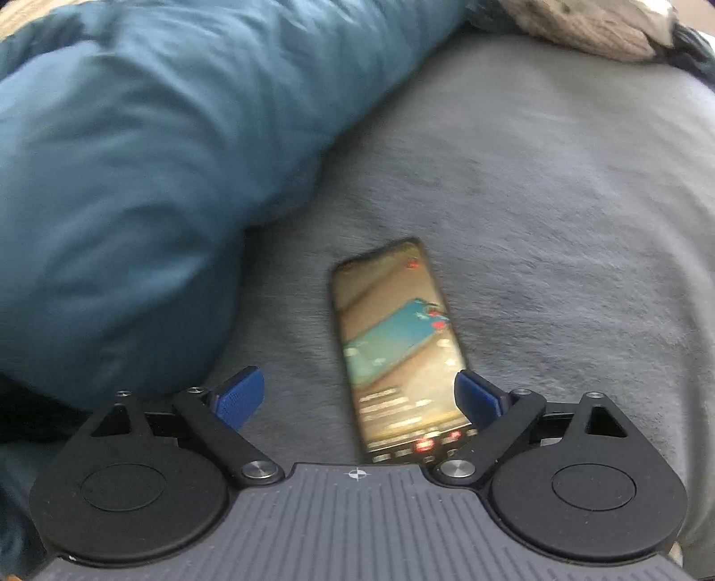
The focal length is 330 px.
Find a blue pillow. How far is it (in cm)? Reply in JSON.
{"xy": [160, 128], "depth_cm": 14.2}
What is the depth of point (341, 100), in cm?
25.2
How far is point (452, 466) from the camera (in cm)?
6.2
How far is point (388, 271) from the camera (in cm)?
22.7
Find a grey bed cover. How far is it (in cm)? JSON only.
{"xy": [552, 178], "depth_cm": 22.9}
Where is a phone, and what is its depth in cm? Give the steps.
Position in the image: (401, 350)
Opposite edges: (344, 368), (458, 341)
Size in the image = √((458 − 344)² + (368 − 341)²) = 117 px
Real size ≈ 7.1 cm
Distance from the camera = focal length × real size / size in the image = 330 × 7.1 / 117 = 20.0 cm
